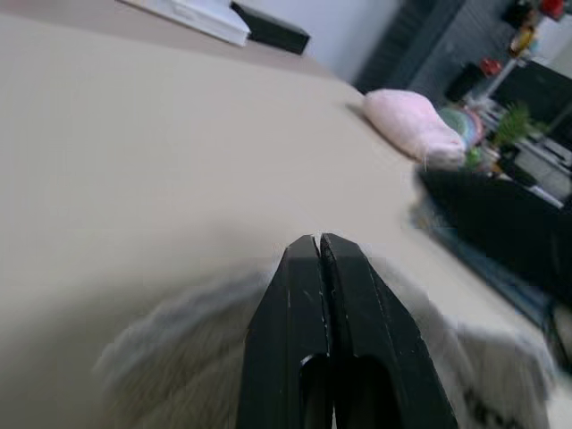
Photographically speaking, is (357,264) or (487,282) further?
(487,282)

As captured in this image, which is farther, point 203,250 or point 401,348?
point 203,250

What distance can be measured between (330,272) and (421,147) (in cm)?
46.3

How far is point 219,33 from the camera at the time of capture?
0.50 meters

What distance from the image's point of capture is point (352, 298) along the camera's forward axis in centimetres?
6.7

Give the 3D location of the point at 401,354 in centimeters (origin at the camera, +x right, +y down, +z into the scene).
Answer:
(2.0, 2.3, 5.9)

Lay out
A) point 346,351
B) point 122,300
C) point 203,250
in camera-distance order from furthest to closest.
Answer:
point 203,250, point 122,300, point 346,351

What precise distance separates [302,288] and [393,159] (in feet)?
1.40

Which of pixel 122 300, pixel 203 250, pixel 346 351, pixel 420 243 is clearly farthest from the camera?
pixel 420 243

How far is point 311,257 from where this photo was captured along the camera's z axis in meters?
0.08

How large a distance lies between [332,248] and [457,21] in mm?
1125

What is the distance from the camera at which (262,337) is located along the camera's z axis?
0.202ft

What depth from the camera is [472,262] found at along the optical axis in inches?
12.75

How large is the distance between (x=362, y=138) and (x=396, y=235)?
0.679ft

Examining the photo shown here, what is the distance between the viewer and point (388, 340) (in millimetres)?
60

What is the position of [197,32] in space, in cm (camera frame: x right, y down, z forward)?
(-12.1, -25.5, 48.7)

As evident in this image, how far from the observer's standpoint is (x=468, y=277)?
0.30 meters

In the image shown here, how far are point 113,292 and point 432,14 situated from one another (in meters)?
1.10

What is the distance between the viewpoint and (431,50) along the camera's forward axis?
0.98 meters

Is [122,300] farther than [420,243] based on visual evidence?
No

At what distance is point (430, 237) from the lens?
0.33m

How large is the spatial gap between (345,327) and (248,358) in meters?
0.02

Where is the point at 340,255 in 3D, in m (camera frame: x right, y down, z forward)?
(0.012, 0.009, 0.079)
